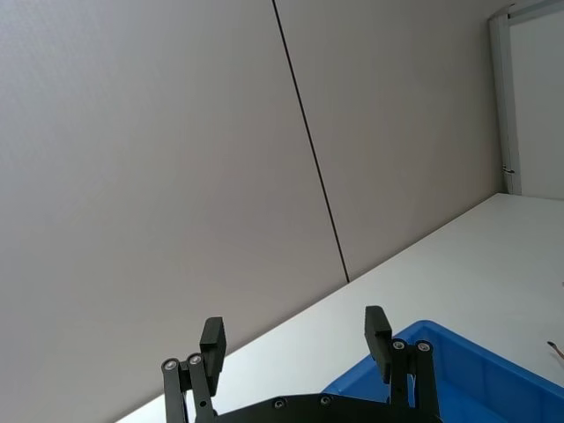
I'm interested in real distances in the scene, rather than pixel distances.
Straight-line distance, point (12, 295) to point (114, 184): 16 cm.
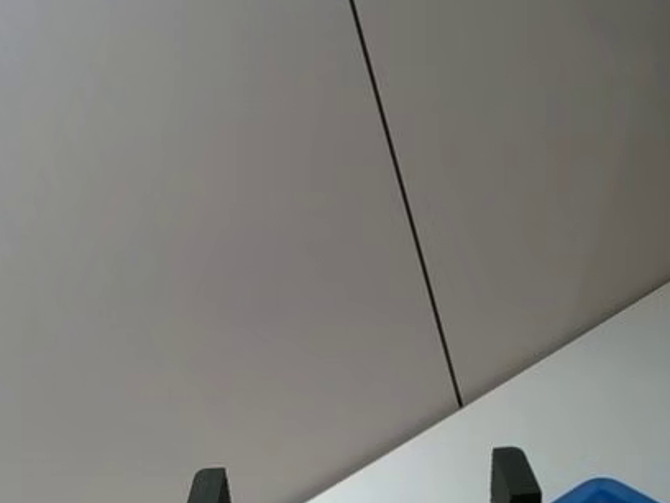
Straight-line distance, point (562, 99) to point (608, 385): 27 cm.
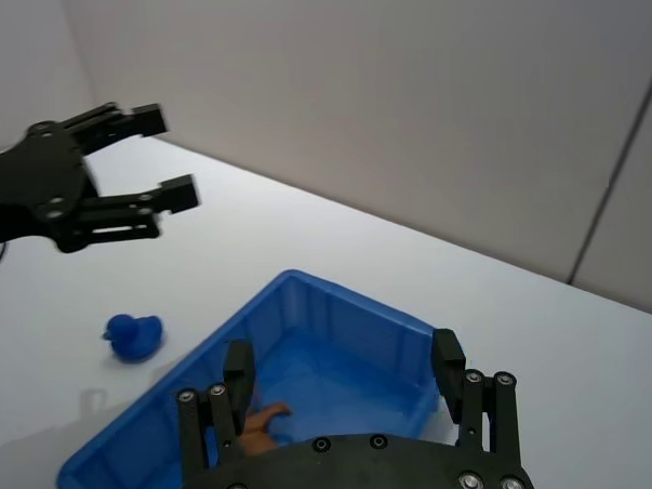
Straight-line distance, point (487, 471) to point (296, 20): 56 cm.
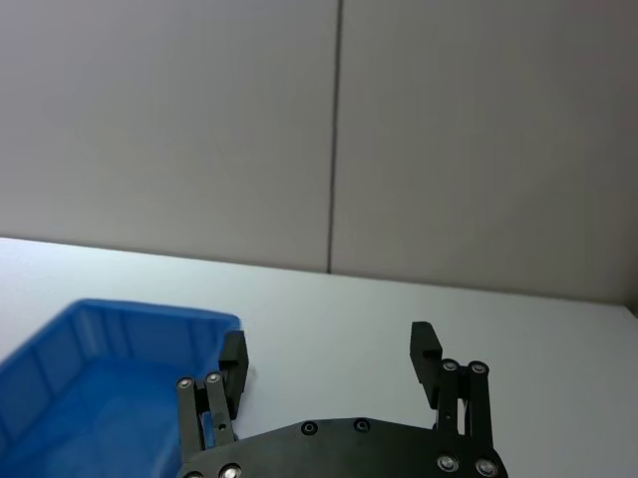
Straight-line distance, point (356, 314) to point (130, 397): 28 cm.
